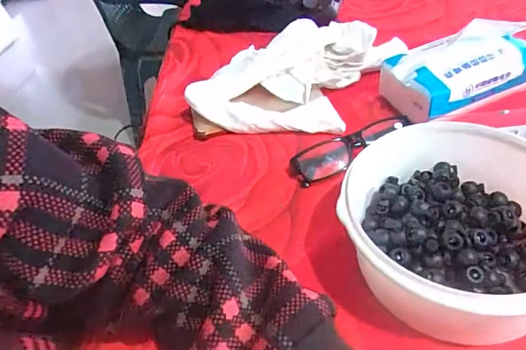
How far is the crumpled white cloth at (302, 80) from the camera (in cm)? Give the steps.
Edges: (184, 97), (407, 48)
True span ≈ 28.8 cm
Span in the image = √((407 - 184)² + (97 - 48)²) = 228 px
Focal length ≈ 420 px
Depth = focal length × true span / span in the image = 420 × 28.8 / 228 = 53.1 cm
